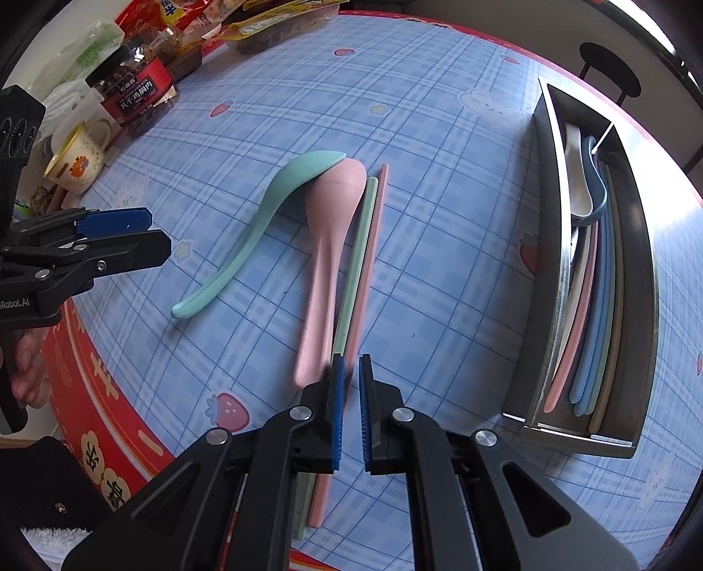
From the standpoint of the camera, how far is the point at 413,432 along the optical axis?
0.070 m

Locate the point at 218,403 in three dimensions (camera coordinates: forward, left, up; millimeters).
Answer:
(138, 79, -66)

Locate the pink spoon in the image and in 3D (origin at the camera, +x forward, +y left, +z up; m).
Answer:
(330, 246), at (0.145, 0.011, 0.025)

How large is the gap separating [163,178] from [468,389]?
0.995 ft

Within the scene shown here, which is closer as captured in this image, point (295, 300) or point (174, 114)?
point (295, 300)

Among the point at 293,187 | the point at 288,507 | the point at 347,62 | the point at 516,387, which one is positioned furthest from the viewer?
the point at 347,62

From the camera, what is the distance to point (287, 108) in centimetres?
20.2

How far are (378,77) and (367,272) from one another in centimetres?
21.2

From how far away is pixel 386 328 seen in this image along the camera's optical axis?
140 mm

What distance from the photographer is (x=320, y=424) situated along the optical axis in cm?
7.8

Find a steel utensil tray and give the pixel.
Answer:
(637, 281)

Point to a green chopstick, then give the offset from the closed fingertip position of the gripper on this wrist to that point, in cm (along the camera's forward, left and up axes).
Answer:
[358,264], offset (1.6, -0.4, 5.2)

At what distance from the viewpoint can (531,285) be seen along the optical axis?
136mm

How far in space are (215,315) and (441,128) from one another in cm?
21.2

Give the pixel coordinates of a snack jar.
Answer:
(132, 92)

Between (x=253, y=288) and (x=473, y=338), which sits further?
(x=253, y=288)

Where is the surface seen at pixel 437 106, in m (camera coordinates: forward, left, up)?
(0.184, -0.075, 0.160)

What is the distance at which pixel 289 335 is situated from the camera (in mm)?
145

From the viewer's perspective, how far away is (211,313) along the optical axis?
15.4cm

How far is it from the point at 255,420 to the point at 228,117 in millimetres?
272

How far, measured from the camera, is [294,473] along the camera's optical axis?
2.52 inches

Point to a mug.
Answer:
(77, 163)

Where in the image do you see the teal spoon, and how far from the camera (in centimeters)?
[264,220], 14.8 centimeters
